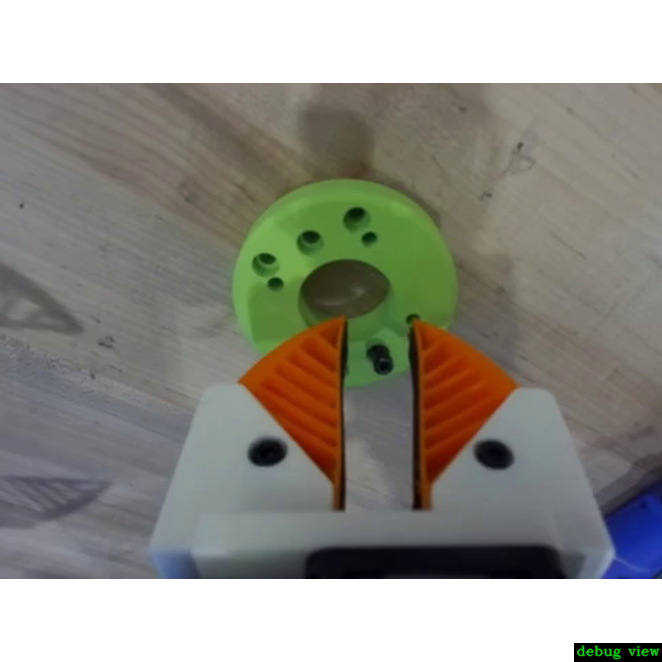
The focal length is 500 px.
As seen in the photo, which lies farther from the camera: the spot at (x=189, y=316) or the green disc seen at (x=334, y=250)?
The spot at (x=189, y=316)
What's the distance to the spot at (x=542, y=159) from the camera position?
Roughly 0.185 m
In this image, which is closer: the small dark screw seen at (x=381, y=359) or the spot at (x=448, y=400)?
The spot at (x=448, y=400)
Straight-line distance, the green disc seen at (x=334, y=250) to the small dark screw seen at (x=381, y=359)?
Roughly 0.059 m
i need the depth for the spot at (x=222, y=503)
Roughly 0.106 m
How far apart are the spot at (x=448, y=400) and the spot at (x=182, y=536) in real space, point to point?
Roughly 0.072 m
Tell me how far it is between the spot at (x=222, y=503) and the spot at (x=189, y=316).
Roughly 0.130 m
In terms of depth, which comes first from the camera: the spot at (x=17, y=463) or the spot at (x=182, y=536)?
The spot at (x=182, y=536)
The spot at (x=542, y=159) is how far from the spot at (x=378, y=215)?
Roughly 0.069 m
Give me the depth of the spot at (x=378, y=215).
Roughly 0.176 m
